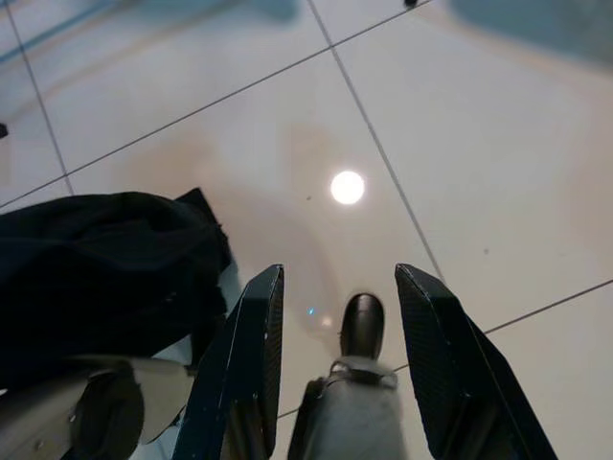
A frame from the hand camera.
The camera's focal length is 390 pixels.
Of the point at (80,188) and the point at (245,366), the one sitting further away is the point at (80,188).
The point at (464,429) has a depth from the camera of 2.8 inches.
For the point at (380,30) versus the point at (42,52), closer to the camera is the point at (380,30).
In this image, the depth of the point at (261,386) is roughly 2.8 inches.
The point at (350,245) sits 26.2 inches from the camera.
